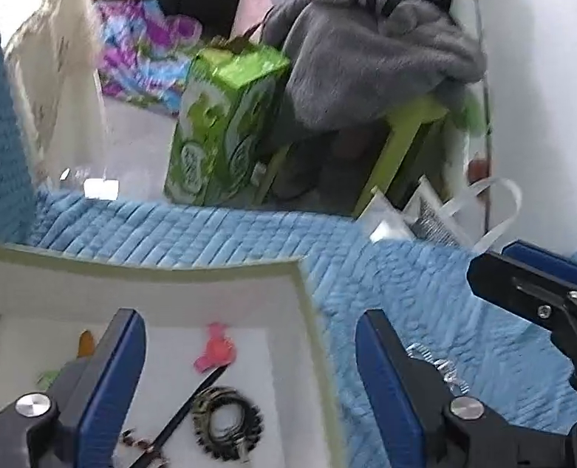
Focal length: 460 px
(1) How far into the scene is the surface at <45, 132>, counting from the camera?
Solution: 0.532 meters
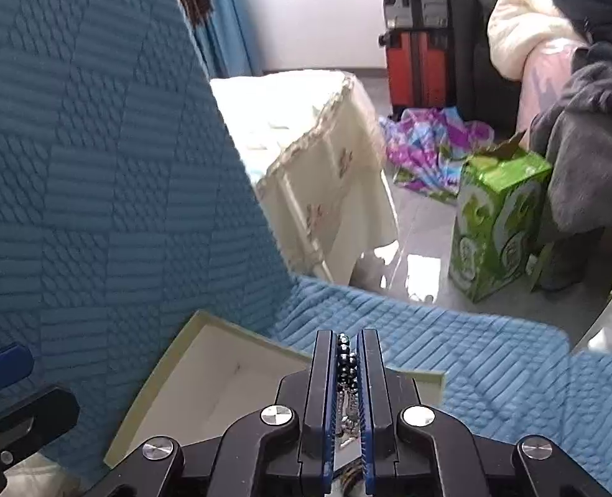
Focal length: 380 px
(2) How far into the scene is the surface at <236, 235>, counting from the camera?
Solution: 0.403 meters
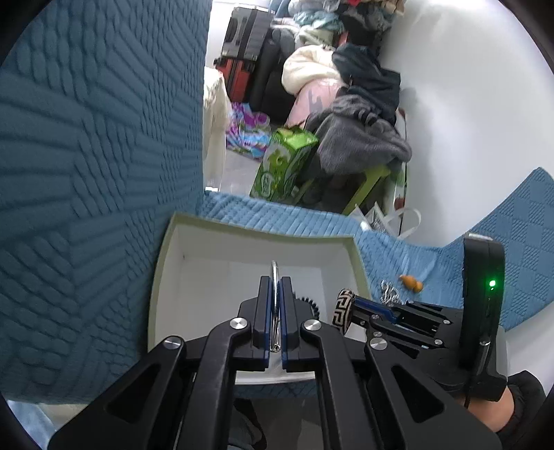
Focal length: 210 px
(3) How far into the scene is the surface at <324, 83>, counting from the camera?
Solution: 0.803 meters
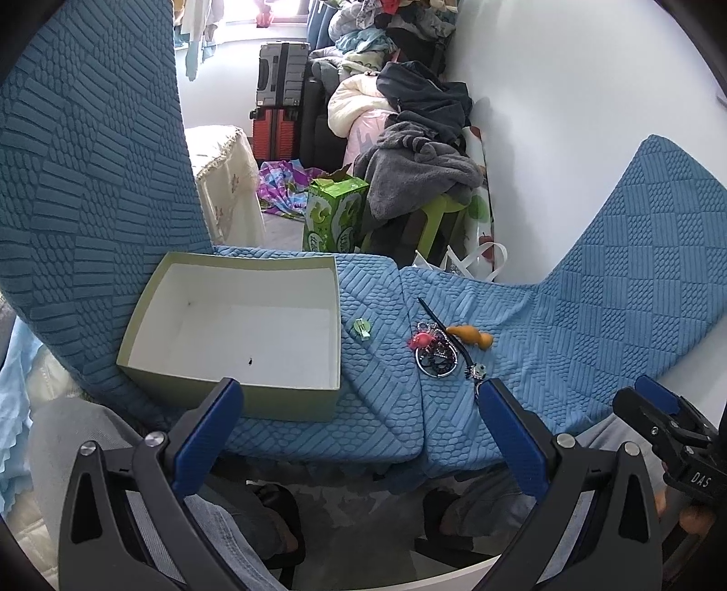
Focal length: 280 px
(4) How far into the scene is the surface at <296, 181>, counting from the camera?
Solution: 1.358 meters
